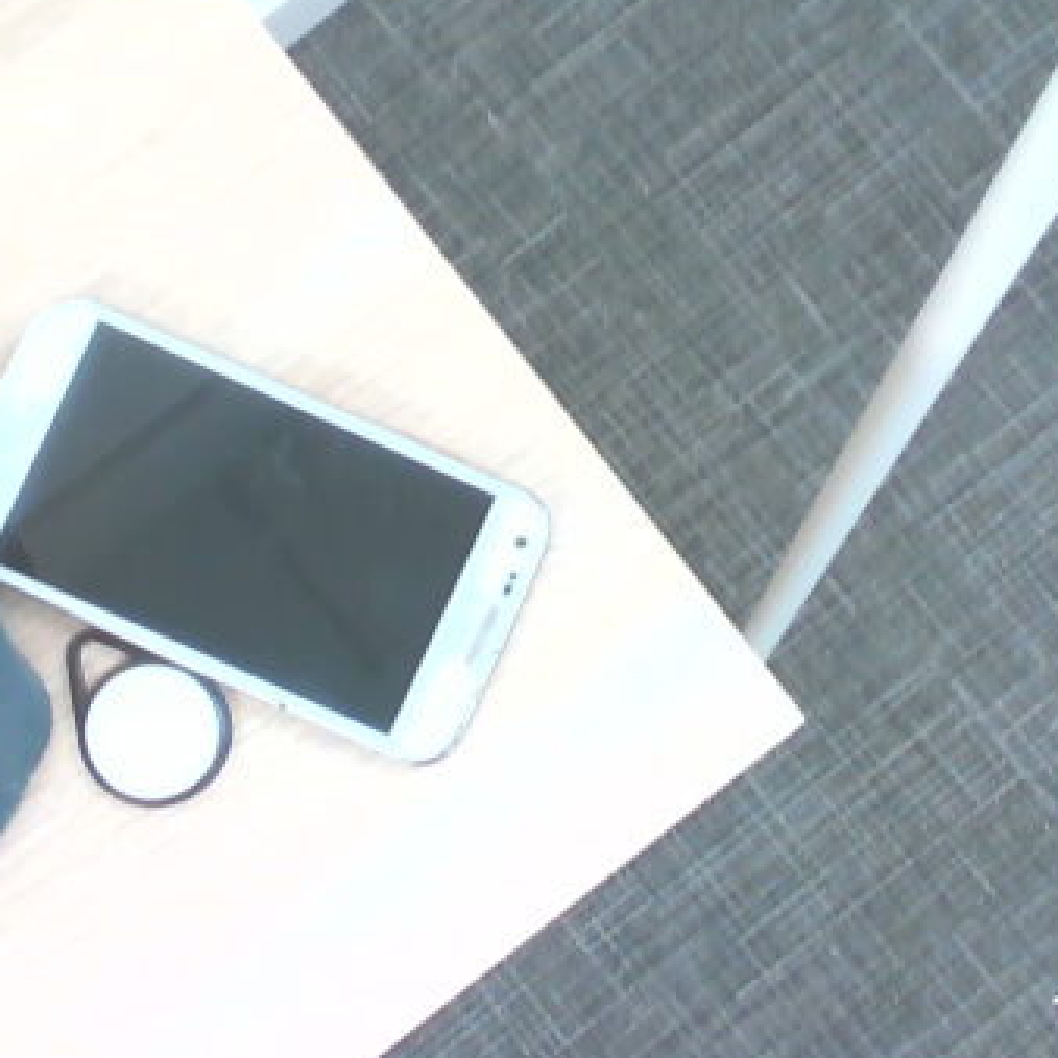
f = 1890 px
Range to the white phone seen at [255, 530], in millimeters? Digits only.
484
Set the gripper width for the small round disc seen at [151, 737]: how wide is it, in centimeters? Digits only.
4.2
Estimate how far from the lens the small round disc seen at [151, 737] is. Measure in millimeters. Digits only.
486
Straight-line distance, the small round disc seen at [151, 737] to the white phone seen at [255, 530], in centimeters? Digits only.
5.9
